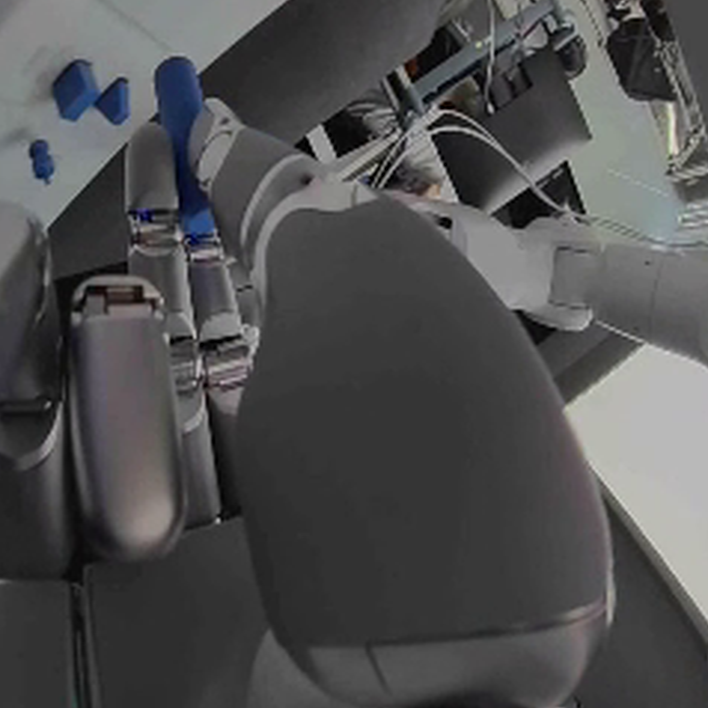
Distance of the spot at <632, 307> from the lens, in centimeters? Looks like 40.9 cm.
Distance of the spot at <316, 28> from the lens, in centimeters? Looks like 32.1 cm.
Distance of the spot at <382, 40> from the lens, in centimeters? Looks like 44.9 cm.
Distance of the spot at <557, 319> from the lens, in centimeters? Looks like 45.4 cm.
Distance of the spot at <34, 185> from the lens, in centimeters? Looks like 21.5 cm.
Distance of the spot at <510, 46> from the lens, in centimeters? Looks like 126.9 cm.
